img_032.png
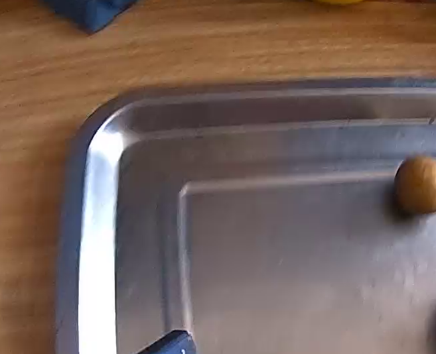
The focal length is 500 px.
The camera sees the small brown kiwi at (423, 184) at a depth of 20.4 cm.
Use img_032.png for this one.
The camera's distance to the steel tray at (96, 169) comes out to 22.7 cm.
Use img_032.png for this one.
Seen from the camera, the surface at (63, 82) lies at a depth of 27.5 cm.
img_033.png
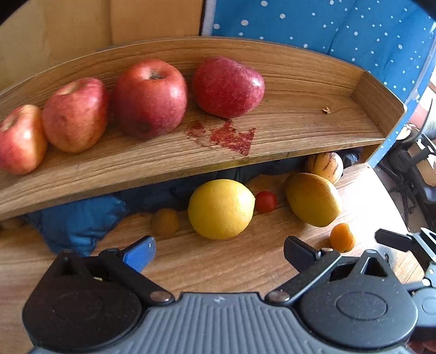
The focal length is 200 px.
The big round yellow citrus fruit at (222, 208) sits 16.8 cm from the camera.
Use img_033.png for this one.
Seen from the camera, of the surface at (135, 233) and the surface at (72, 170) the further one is the surface at (135, 233).
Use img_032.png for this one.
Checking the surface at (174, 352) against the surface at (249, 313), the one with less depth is the surface at (174, 352).
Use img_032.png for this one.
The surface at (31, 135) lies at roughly 25.5 cm from the camera.
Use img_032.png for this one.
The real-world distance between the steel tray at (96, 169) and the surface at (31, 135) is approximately 5.7 cm.
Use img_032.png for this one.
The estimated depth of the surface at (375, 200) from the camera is 22.2 cm.
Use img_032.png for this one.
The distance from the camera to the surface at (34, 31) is 30.2 cm.
